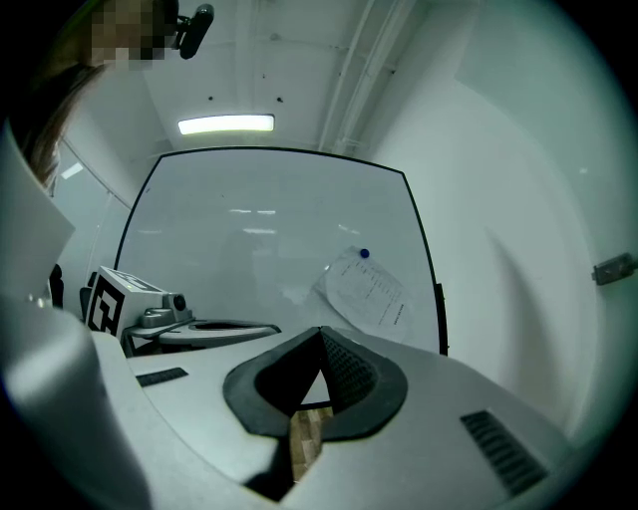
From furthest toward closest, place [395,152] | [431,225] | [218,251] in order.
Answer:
[395,152], [431,225], [218,251]

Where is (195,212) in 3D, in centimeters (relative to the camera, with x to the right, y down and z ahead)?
(-41.5, -13.7, 41.0)

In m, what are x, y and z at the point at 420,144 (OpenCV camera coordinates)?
(0.862, -0.941, 0.991)

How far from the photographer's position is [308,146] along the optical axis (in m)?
2.328

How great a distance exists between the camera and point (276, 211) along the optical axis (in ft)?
1.535

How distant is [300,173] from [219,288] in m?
0.482

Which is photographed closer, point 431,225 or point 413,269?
point 413,269

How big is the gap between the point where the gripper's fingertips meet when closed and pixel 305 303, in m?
0.301

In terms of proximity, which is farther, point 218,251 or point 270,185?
point 270,185

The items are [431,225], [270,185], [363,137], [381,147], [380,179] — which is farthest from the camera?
[363,137]

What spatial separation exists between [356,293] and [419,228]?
42.4 centimetres

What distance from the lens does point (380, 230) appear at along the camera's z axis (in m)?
0.527

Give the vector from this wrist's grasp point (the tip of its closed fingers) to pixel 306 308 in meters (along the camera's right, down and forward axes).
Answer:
(-0.030, 0.094, 0.284)

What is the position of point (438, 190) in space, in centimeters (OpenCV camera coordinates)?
(85.9, -46.0, 88.8)

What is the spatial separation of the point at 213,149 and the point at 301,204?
0.501 m

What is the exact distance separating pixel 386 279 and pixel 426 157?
118.5 centimetres

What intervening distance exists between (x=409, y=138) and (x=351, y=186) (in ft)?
4.029

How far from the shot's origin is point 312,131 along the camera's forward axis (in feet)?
6.757

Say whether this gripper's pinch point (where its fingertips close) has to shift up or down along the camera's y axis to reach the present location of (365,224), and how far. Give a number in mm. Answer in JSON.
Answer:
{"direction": "up", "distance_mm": 157}

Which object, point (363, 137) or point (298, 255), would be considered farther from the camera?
point (363, 137)

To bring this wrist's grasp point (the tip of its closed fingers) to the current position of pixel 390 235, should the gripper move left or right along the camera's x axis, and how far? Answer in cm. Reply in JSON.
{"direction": "right", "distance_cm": 26.7}

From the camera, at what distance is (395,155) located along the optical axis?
134.6cm

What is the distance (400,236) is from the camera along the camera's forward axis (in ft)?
1.769

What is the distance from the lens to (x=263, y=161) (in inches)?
20.70

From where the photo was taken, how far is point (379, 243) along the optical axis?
0.507 meters

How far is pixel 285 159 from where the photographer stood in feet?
1.803

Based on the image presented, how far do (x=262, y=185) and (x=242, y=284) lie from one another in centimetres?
34.3
